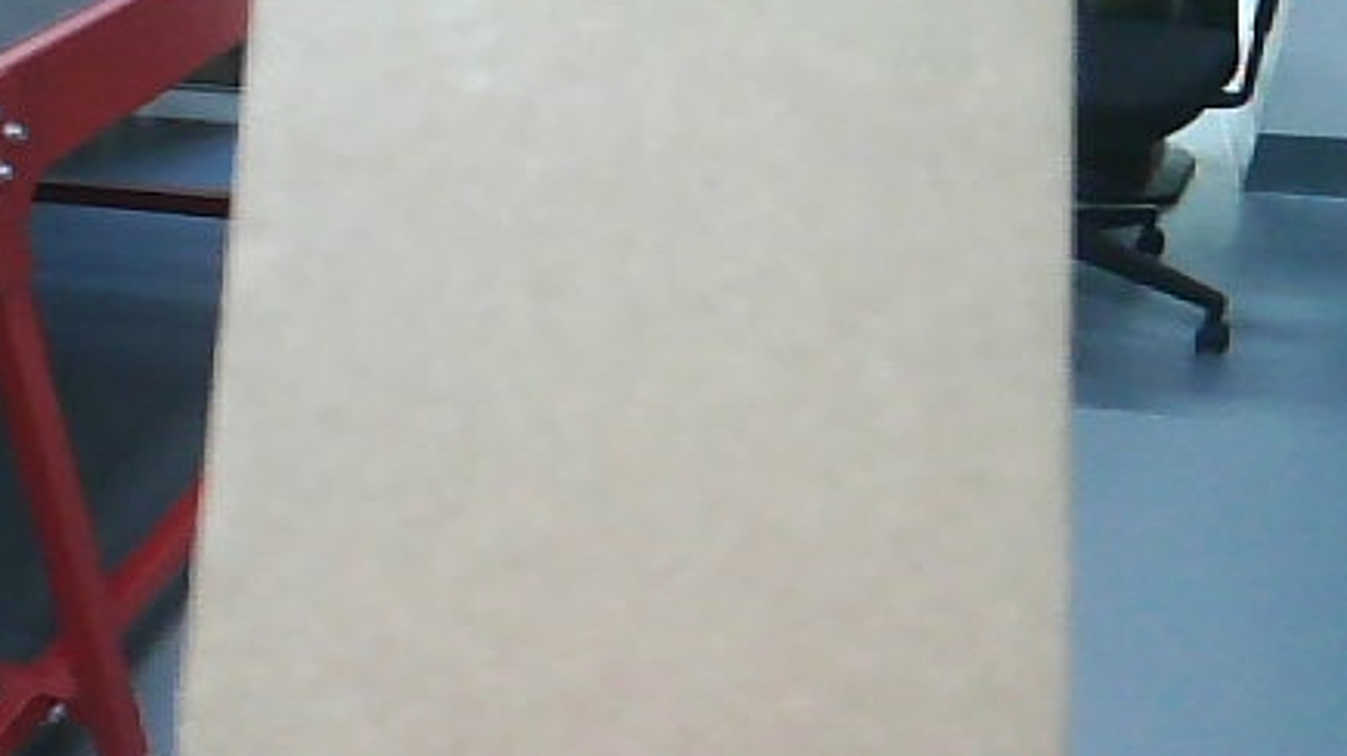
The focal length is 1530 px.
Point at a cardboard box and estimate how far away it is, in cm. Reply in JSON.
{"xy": [639, 686], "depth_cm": 8.9}
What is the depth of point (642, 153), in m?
0.094
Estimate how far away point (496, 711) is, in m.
0.089
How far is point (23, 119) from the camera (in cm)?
112.7
